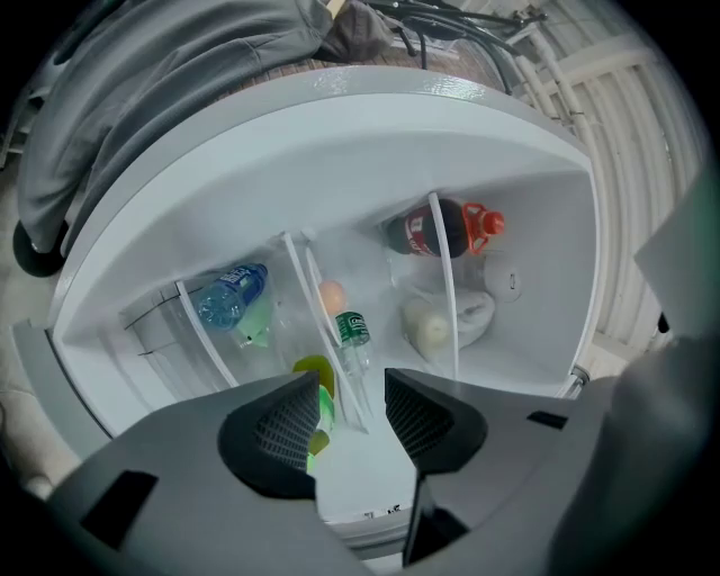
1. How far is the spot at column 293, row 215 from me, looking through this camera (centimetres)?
About 13.9 centimetres
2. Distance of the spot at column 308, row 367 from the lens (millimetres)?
About 418 millimetres
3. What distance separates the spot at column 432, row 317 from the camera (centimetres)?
About 39.9 centimetres
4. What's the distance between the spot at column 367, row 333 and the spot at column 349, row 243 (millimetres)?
About 266 millimetres
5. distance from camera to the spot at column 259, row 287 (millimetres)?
About 299 millimetres
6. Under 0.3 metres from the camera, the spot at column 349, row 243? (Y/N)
N
